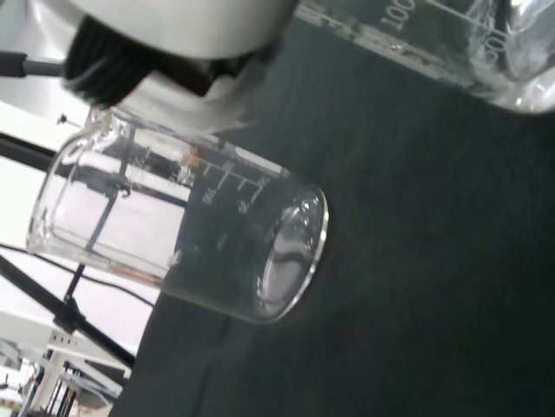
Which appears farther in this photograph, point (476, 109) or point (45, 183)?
point (45, 183)

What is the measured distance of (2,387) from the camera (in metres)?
3.506

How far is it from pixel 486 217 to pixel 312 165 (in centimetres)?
13.1

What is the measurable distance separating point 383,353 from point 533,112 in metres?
0.071

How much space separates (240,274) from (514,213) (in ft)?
0.405

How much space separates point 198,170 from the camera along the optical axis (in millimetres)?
200

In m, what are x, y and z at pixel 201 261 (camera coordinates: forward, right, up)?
(0.208, -0.031, -0.021)

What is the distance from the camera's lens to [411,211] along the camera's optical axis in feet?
0.514

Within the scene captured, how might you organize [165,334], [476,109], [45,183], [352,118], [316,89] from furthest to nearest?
1. [165,334]
2. [316,89]
3. [352,118]
4. [45,183]
5. [476,109]

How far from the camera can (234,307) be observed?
215mm

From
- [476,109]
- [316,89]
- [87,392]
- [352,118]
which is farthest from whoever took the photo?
[87,392]

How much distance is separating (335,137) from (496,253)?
5.06 inches

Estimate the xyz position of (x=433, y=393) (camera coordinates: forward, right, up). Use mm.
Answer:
(120, 34, -41)

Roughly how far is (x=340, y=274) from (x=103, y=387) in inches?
106.33

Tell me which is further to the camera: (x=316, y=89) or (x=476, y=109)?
(x=316, y=89)

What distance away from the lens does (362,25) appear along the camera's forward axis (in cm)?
13.3

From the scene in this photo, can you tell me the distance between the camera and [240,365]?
0.232m

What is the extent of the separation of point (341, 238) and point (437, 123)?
5.4 cm

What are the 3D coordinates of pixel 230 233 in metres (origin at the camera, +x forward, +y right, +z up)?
(0.214, -0.020, -0.010)

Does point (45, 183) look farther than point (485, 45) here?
Yes

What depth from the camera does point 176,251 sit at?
203mm

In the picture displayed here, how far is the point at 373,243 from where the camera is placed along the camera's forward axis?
169 mm

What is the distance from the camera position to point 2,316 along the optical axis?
202.2 cm
